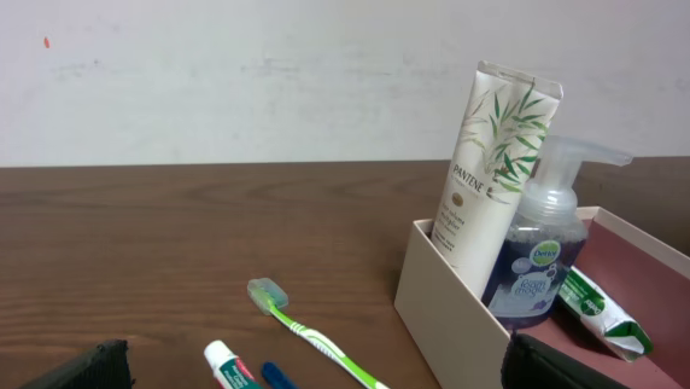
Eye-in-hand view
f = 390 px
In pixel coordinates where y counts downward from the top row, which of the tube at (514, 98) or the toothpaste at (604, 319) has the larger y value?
the toothpaste
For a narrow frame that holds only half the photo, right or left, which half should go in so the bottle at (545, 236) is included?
right
